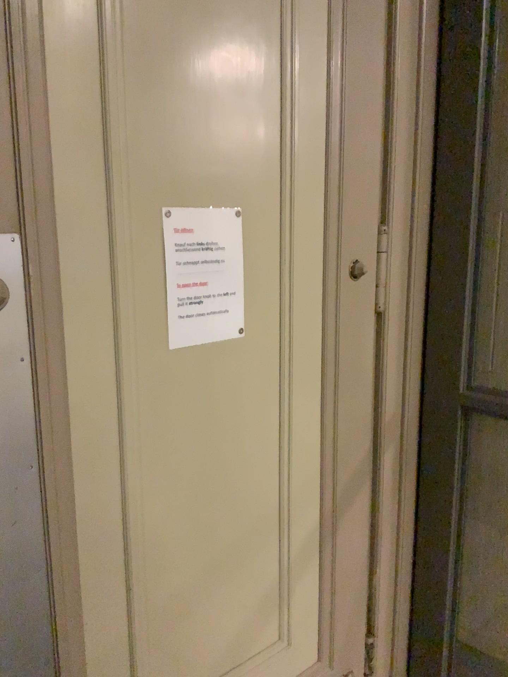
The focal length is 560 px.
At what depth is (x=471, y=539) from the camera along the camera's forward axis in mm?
1917

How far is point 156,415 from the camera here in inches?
47.1

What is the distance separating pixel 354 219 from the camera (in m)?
1.51

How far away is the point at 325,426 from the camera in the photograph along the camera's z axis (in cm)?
151

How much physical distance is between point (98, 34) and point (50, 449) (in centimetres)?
75

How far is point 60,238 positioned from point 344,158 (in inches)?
30.6

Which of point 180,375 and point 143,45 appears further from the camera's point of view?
point 180,375

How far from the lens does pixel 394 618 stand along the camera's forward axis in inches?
74.5

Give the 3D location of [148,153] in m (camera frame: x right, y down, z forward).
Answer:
(-0.21, -0.35, 1.11)

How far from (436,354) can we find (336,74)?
2.82ft

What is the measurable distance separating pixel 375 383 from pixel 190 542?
2.41 feet

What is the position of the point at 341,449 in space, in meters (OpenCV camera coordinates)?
(0.25, 0.34, 1.59)

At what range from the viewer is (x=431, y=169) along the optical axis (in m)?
1.66

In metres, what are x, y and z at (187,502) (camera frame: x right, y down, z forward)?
(-0.15, 0.39, 1.28)

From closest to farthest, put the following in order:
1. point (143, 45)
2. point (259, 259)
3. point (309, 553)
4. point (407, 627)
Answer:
point (143, 45)
point (259, 259)
point (309, 553)
point (407, 627)

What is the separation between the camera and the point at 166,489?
124 cm

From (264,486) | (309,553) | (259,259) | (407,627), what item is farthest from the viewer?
(407,627)

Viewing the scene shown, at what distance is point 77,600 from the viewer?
3.65 feet

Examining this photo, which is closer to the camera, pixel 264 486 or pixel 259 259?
pixel 259 259

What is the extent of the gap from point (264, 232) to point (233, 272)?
5.2 inches

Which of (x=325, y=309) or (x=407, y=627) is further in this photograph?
(x=407, y=627)

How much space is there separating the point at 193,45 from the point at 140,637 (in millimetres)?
1261

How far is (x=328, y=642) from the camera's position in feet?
5.55
